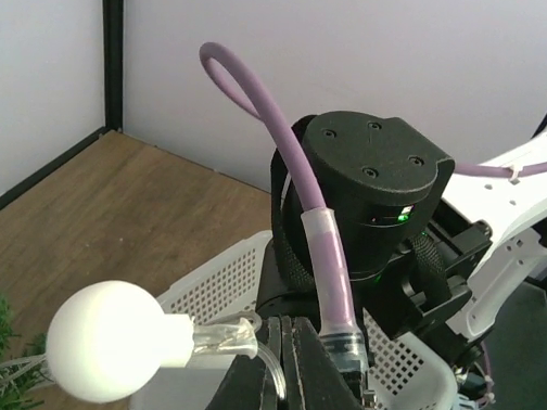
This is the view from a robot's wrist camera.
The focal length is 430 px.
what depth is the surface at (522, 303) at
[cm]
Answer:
About 84.1 centimeters.
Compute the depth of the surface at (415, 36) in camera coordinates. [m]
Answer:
About 0.705 meters.
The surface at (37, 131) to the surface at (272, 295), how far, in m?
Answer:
About 0.759 meters.
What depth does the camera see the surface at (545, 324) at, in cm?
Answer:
About 80.9 centimeters.
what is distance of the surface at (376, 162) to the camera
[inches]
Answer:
About 6.8 inches.
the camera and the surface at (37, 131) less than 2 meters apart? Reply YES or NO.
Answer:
YES.
